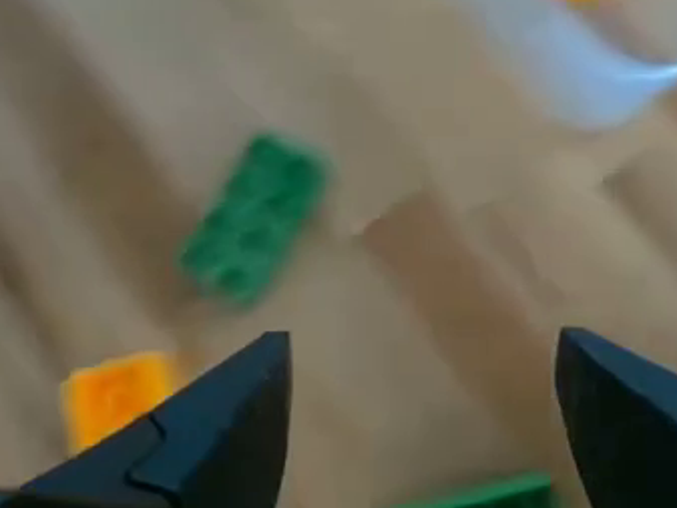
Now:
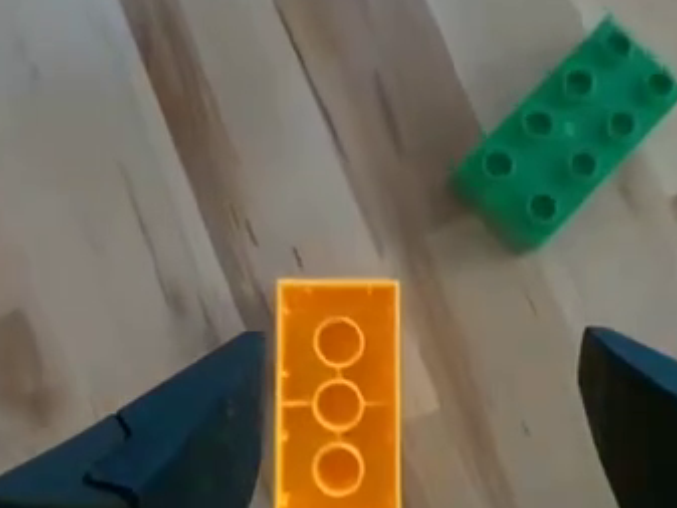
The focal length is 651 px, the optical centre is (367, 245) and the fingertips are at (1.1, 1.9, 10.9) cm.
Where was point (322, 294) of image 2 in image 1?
[101, 378]
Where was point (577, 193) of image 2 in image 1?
[275, 252]
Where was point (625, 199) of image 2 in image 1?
[322, 243]
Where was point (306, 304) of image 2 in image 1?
[91, 388]
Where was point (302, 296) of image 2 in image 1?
[88, 383]
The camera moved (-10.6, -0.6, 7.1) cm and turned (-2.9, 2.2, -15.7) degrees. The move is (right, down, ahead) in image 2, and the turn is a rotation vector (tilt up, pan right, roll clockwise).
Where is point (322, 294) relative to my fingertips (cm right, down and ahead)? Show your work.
In image 1: (101, 378)
Lens distortion: small
Without the rotation = (101, 378) rotated by (2.9, -2.2, 15.7) degrees = (51, 266)
Shift in x = 51 − 322 = -271 px
Pixels from centre = 51 − 367 = -316 px
Depth = (focal length × move right − pixels from centre × move ahead) ÷ shift = (651 × (-10.6) − (-316) × 7.1) ÷ (-271) = (-6900.6 − (-2243.6)) ÷ (-271) = -4657 ÷ (-271) = 17.2 cm
Right of the camera = (x − centre x) × depth ÷ focal length = (322 − 367) × 17.2 ÷ 651 = -1.2 cm
Down from the camera = (y − centre y) × depth ÷ focal length = (294 − 245) × 17.2 ÷ 651 = 1.3 cm
From the fingertips = (right, down, depth) − fingertips = (-1.2, 1.3, 17.2) − (1.1, 1.9, 10.9) = (-2.3, -0.6, 6.3) cm
Is that point where the fingertips would close? no
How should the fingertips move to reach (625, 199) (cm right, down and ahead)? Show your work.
In image 1: (322, 243)
Lens distortion: small
Without the rotation = (322, 243) rotated by (2.9, -2.2, 15.7) degrees = (304, 195)
Shift in x = 304 − 625 = -321 px
Pixels from centre = 304 − 367 = -63 px
Depth = (focal length × move right − pixels from centre × move ahead) ÷ shift = (651 × (-10.6) − (-63) × 7.1) ÷ (-321) = (-6900.6 − (-447.3)) ÷ (-321) = -6453.3 ÷ (-321) = 20.1 cm
Right of the camera = (x − centre x) × depth ÷ focal length = (625 − 367) × 20.1 ÷ 651 = 8.0 cm
Down from the camera = (y − centre y) × depth ÷ focal length = (199 − 245) × 20.1 ÷ 651 = -1.4 cm
From the fingertips = (right, down, depth) − fingertips = (8.0, -1.4, 20.1) − (1.1, 1.9, 10.9) = (6.9, -3.3, 9.2) cm
Is that point where the fingertips would close? no
